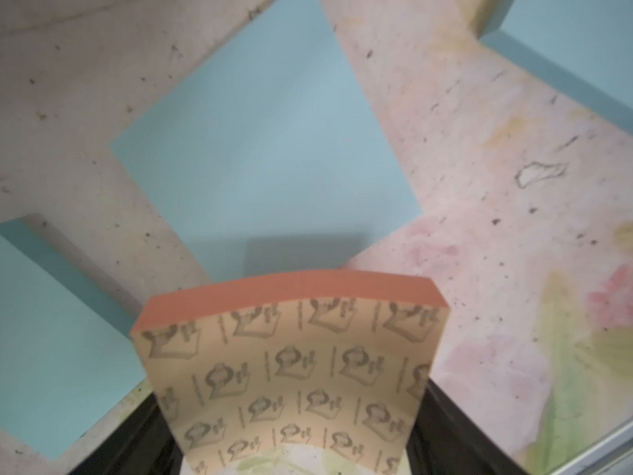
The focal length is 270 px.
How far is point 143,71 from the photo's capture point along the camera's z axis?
0.08 meters

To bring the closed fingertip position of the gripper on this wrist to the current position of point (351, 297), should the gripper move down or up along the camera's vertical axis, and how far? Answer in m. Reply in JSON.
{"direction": "up", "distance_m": 0.034}

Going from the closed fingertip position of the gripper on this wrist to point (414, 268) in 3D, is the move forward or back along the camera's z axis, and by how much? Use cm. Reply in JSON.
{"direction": "forward", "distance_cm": 1.8}

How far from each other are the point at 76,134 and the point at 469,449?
149 millimetres

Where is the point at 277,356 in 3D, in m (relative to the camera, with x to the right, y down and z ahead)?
(-0.011, 0.030, 0.073)

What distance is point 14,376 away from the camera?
0.10 metres

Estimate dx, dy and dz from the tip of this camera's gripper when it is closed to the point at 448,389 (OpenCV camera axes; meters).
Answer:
(0.070, 0.020, 0.038)

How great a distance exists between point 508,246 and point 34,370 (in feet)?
0.66

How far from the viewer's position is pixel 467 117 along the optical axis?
0.10 metres

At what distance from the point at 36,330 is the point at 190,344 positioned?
8.7cm

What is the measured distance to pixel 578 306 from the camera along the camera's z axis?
0.415 ft

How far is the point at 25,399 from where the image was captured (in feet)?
0.35

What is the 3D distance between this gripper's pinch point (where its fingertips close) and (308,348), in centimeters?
3.0

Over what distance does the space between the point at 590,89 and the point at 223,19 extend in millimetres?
120

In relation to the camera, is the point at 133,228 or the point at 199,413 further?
the point at 133,228

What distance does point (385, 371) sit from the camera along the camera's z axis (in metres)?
0.08

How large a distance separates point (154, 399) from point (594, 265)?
172 millimetres

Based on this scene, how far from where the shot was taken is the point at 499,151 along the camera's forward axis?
0.10 metres

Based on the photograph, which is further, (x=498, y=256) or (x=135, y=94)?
(x=498, y=256)

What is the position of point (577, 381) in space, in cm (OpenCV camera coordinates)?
(12.3, 6.4, 13.9)

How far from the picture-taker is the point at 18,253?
0.285 feet

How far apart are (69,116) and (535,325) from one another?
0.20m

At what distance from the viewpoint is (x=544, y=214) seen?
11.2 centimetres

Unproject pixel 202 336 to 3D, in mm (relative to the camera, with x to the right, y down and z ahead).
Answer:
(-28, 23, 64)
